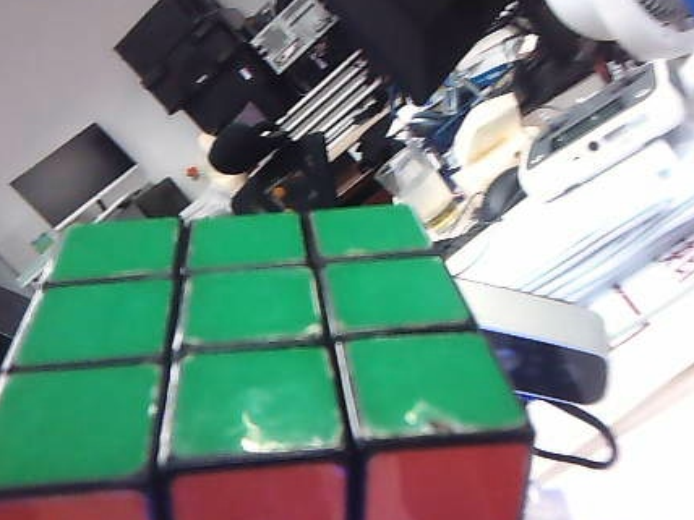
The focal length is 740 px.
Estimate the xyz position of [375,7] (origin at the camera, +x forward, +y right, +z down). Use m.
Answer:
(1.029, 0.040, -0.358)

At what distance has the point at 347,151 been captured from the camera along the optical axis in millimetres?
3110

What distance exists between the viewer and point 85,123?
3603 millimetres

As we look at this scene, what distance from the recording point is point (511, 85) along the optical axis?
1274mm

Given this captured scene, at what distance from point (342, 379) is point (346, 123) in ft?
10.460

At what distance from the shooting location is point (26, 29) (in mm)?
3523

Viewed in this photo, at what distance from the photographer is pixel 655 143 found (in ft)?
2.245

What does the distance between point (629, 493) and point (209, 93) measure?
3.060 m

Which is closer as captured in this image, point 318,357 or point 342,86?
point 318,357

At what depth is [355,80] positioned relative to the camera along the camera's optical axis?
10.374 feet

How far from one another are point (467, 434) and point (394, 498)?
1.0 cm

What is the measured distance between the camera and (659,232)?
62.5 cm

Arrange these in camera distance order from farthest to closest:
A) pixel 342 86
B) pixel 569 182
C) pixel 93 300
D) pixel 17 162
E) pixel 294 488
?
1. pixel 17 162
2. pixel 342 86
3. pixel 569 182
4. pixel 93 300
5. pixel 294 488

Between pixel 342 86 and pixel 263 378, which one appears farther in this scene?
pixel 342 86

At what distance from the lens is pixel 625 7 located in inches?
32.66

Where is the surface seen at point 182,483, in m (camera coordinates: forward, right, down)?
(0.072, -0.016, 0.021)

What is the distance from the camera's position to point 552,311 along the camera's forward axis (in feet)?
0.758

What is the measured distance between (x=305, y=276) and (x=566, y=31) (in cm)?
123.7

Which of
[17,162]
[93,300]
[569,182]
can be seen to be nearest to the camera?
[93,300]

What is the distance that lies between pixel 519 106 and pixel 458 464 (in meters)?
1.169

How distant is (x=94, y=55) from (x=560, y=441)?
3.433 m

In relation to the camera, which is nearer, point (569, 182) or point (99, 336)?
point (99, 336)

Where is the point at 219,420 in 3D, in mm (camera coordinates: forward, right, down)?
(77, -13, 17)
